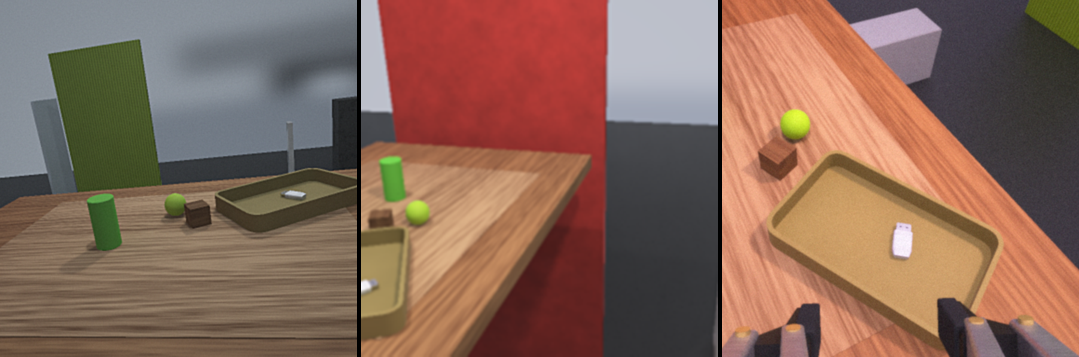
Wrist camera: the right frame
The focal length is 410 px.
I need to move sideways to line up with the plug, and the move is 4cm right.
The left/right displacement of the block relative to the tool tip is 8cm left.
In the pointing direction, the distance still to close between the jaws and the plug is 24cm.
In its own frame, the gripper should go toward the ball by 7cm left and 9cm up.
